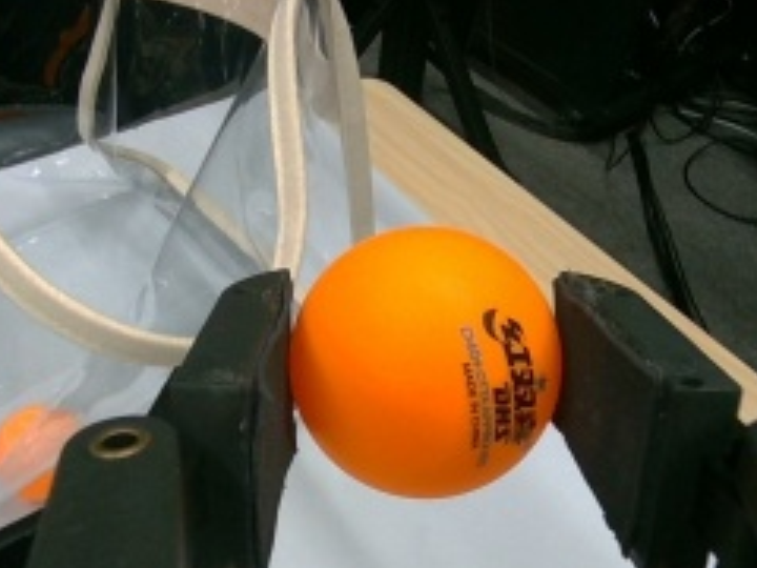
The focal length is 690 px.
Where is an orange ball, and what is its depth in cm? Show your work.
Location: (33, 437)
Opposite edges: (13, 484), (45, 408)
Span in pixels = sqrt((45 - 13)**2 + (484 - 408)**2) = 82 px
Physical span ~ 3.2 cm
Distance = focal length * physical span / span in pixels = 690 * 3.2 / 82 = 26.9 cm
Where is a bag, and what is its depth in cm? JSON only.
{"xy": [33, 108], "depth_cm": 36.5}
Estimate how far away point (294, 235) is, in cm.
18.9
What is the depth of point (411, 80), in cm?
159.0
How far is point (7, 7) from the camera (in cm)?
32.4
